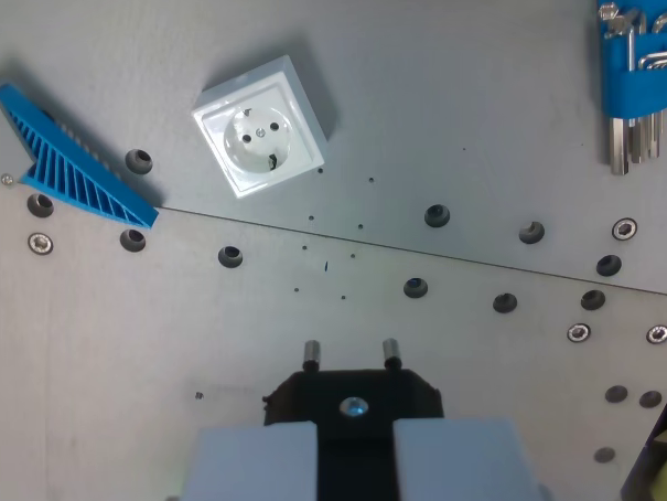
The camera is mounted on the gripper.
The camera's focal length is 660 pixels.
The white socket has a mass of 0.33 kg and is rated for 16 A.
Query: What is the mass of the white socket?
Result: The white socket has a mass of 0.33 kg.
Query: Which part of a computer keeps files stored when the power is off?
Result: The storage drive
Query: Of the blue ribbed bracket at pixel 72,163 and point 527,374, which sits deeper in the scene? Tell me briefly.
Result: Point 527,374 is more distant.
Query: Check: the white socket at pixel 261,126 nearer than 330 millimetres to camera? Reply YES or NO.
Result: NO
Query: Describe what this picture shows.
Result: A robot gripper is above a grey metal surface with drilled holes, where a white power socket, a blue ribbed piece and a blue holder with hex keys are lying.
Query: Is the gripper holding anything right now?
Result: No, the gripper is empty and touching nothing.
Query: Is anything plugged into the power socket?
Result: No, the socket is empty.
